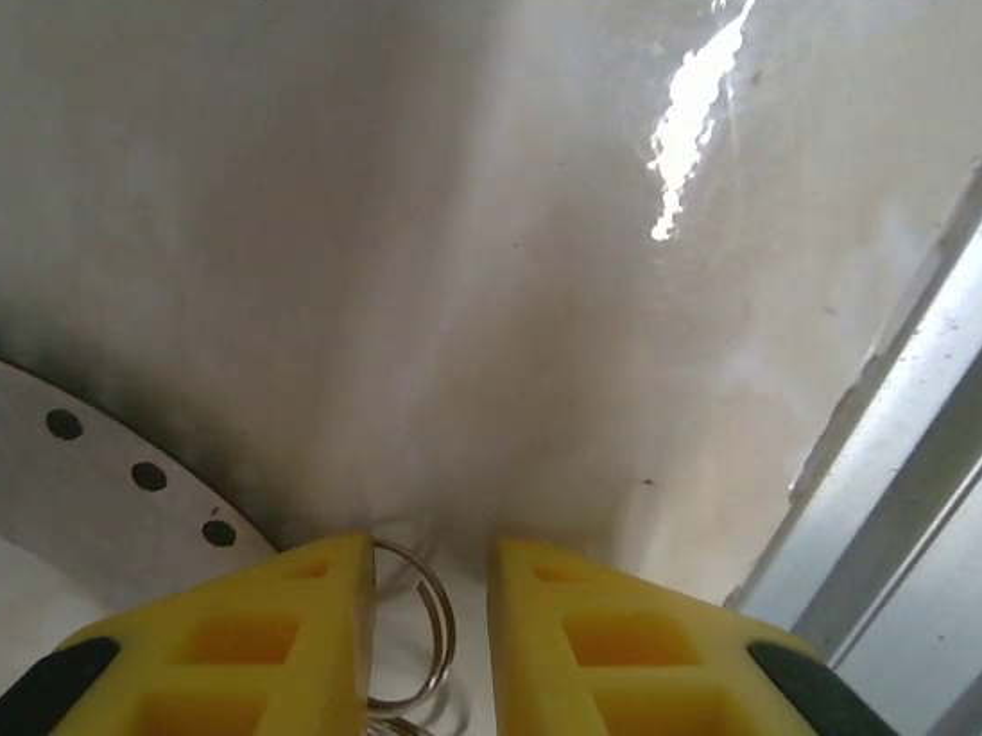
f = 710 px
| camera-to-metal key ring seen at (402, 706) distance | 10.6 centimeters. |
